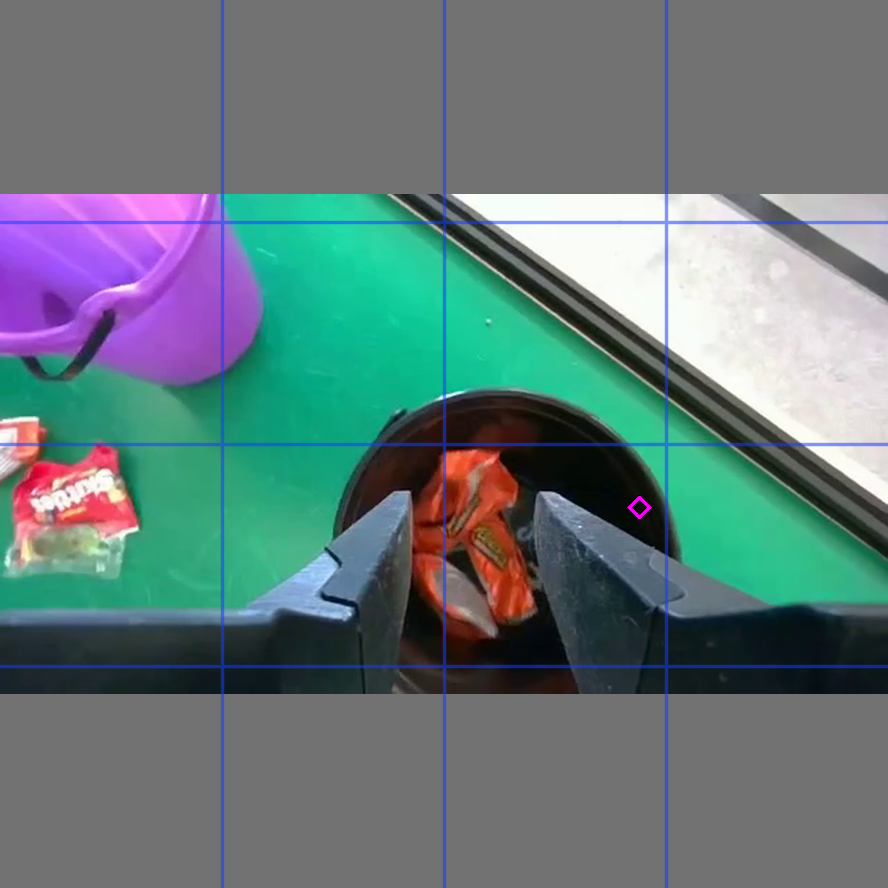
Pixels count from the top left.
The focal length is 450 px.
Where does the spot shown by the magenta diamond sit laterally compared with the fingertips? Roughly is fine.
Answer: Right: 8 cm.
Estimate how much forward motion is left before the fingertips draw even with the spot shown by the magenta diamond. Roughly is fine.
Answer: 9 cm.
